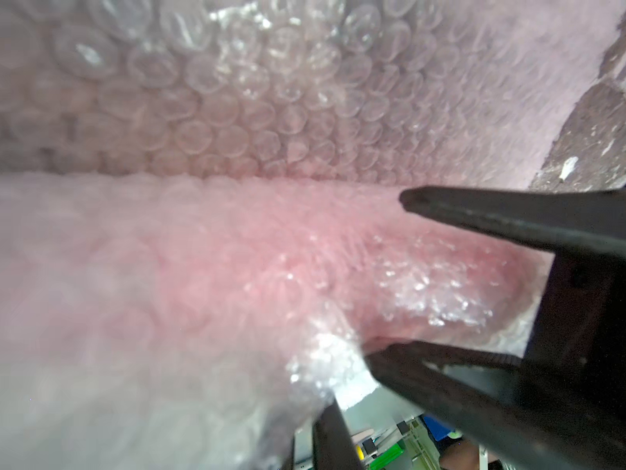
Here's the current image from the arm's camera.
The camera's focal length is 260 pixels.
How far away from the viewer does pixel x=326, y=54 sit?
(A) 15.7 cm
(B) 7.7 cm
(B) 7.7 cm
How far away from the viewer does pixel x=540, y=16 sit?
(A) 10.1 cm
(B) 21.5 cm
(A) 10.1 cm
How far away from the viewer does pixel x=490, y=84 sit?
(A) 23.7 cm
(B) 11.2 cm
(B) 11.2 cm
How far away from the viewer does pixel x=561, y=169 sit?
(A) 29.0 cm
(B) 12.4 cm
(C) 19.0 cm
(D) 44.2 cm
(C) 19.0 cm
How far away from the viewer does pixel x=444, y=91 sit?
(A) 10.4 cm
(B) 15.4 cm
(A) 10.4 cm
